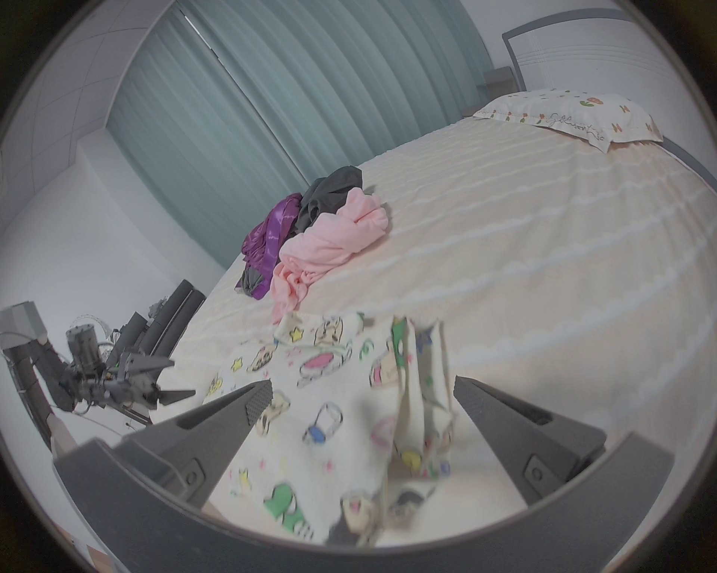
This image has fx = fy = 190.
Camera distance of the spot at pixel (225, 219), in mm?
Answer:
approximately 1713 millimetres
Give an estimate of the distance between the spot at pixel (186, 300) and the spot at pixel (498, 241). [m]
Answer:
approximately 2.602 metres
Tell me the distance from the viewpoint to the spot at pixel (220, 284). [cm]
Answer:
approximately 84.3 centimetres
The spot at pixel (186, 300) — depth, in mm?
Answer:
approximately 1725 millimetres
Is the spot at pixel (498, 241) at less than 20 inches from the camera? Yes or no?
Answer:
yes
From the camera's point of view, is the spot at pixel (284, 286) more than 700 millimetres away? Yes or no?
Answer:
no
